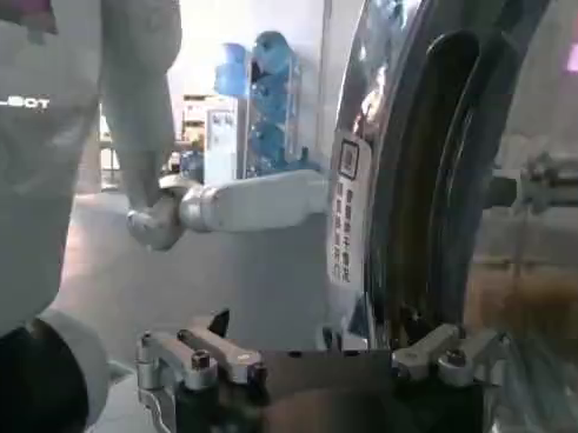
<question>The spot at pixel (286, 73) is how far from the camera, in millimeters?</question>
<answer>Roughly 3427 mm.</answer>
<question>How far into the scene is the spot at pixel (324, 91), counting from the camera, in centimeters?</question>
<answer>363.1 cm or so.</answer>
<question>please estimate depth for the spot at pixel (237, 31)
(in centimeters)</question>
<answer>Somewhere near 379.5 cm.</answer>
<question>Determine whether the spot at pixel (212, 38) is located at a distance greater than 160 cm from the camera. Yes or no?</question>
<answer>yes</answer>
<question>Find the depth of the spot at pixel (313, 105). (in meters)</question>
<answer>Somewhere near 3.675 m.</answer>
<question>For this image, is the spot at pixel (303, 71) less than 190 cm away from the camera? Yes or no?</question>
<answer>no</answer>
